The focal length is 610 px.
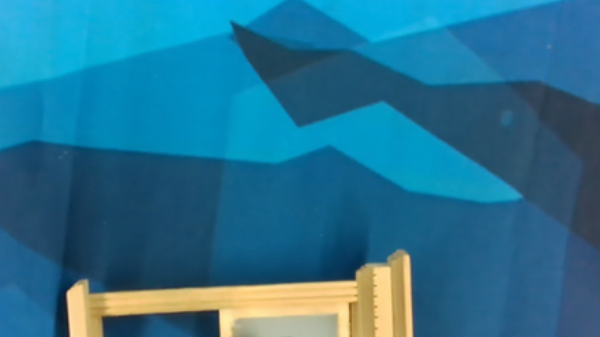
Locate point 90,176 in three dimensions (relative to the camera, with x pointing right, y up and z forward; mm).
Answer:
(-92, -4, 265)

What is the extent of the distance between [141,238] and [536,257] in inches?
7.31

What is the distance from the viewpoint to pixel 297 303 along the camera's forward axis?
27.5 centimetres

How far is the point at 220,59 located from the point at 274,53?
2.4 cm

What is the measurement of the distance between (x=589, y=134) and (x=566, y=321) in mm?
90

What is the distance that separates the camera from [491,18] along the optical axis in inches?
11.24

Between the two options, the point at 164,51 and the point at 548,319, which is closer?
the point at 164,51

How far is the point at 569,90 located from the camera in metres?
0.295

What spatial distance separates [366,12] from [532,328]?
0.556ft

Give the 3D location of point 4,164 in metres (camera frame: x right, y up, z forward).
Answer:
(-0.128, 0.002, 0.259)

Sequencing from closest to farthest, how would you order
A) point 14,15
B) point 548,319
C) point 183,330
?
point 14,15 → point 183,330 → point 548,319

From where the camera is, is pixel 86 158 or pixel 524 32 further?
pixel 524 32

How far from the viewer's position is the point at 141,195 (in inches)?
10.61

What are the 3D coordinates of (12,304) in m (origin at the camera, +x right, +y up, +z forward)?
(-0.128, -0.061, 0.265)

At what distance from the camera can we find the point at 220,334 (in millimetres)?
276

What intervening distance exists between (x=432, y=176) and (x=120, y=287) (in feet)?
0.497

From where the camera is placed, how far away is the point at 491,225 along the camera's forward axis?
296mm

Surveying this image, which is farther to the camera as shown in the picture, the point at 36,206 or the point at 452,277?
the point at 452,277

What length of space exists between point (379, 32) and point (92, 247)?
0.524 ft

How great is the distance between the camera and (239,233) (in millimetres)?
278

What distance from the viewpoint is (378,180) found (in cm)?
28.5

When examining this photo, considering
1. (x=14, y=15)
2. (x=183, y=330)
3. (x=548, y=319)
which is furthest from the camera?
(x=548, y=319)

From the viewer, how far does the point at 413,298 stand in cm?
29.4
